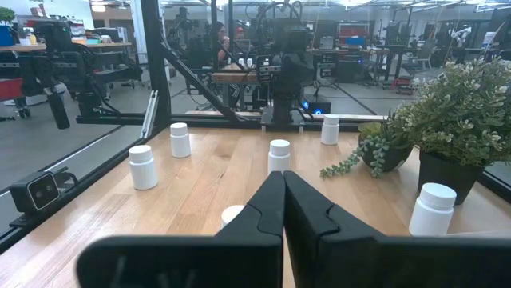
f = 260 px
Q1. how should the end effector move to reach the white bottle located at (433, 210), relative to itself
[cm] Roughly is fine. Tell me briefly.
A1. The fingertips need to go 21 cm right, 13 cm down and 17 cm forward.

